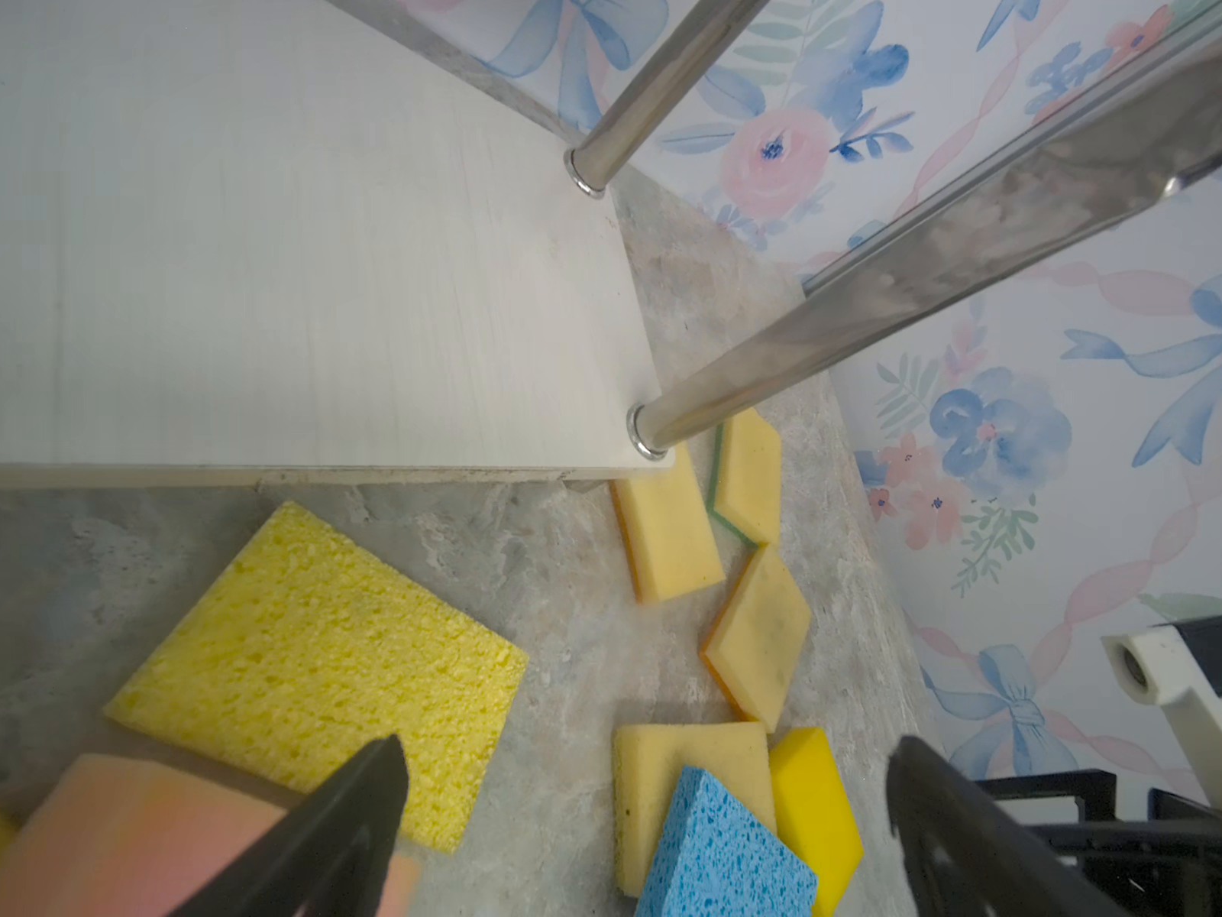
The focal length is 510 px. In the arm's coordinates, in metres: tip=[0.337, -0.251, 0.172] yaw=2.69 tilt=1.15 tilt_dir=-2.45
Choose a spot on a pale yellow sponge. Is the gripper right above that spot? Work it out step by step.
Pale yellow sponge: at (318, 654)
Going straight down, the gripper lands at: (425, 775)
Offset right in the image: about -0.028 m
Offset up in the image: about 0.037 m
Image right, in the arm's axes = (cos(yaw), sin(yaw)) = (cos(2.69), sin(2.69)) = (-0.900, 0.436)
Image up, in the arm's axes = (-sin(yaw), cos(yaw)) = (-0.436, -0.900)
Move = offset right * image right + offset up * image up = -0.028 * (-0.900, 0.436) + 0.037 * (-0.436, -0.900) = (0.009, -0.046) m
Goal = tip + move = (0.337, -0.251) + (0.009, -0.046) = (0.346, -0.297) m
Distance to move = sqrt(0.009^2 + (-0.046)^2) = 0.047 m
Lined up (within 0.02 m)? 0.047 >= 0.02, so no
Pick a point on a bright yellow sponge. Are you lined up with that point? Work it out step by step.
Bright yellow sponge: at (818, 832)
Going straight down, the gripper lands at: (425, 775)
Offset right in the image: about 0.281 m
Offset up in the image: about -0.031 m
Image right, in the arm's axes = (cos(yaw), sin(yaw)) = (cos(2.69), sin(2.69)) = (-0.900, 0.436)
Image up, in the arm's axes = (-sin(yaw), cos(yaw)) = (-0.436, -0.900)
Move = offset right * image right + offset up * image up = 0.281 * (-0.900, 0.436) + (-0.031) * (-0.436, -0.900) = (-0.239, 0.150) m
Goal = tip + move = (0.337, -0.251) + (-0.239, 0.150) = (0.098, -0.101) m
Distance to move = sqrt((-0.239)^2 + 0.150^2) = 0.282 m
Lined up (within 0.02 m)? 0.282 >= 0.02, so no
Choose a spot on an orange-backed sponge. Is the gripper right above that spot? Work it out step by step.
Orange-backed sponge: at (660, 501)
Going straight down, the gripper lands at: (425, 775)
Offset right in the image: about 0.142 m
Offset up in the image: about 0.147 m
Image right, in the arm's axes = (cos(yaw), sin(yaw)) = (cos(2.69), sin(2.69)) = (-0.900, 0.436)
Image up, in the arm's axes = (-sin(yaw), cos(yaw)) = (-0.436, -0.900)
Move = offset right * image right + offset up * image up = 0.142 * (-0.900, 0.436) + 0.147 * (-0.436, -0.900) = (-0.192, -0.070) m
Goal = tip + move = (0.337, -0.251) + (-0.192, -0.070) = (0.145, -0.321) m
Distance to move = sqrt((-0.192)^2 + (-0.070)^2) = 0.204 m
Lined up (within 0.02 m)? 0.204 >= 0.02, so no
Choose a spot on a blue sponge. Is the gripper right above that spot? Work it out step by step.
Blue sponge: at (726, 870)
Going straight down, the gripper lands at: (425, 775)
Offset right in the image: about 0.174 m
Offset up in the image: about -0.040 m
Image right, in the arm's axes = (cos(yaw), sin(yaw)) = (cos(2.69), sin(2.69)) = (-0.900, 0.436)
Image up, in the arm's axes = (-sin(yaw), cos(yaw)) = (-0.436, -0.900)
Move = offset right * image right + offset up * image up = 0.174 * (-0.900, 0.436) + (-0.040) * (-0.436, -0.900) = (-0.139, 0.112) m
Goal = tip + move = (0.337, -0.251) + (-0.139, 0.112) = (0.198, -0.139) m
Distance to move = sqrt((-0.139)^2 + 0.112^2) = 0.179 m
Lined up (within 0.02 m)? 0.179 >= 0.02, so no
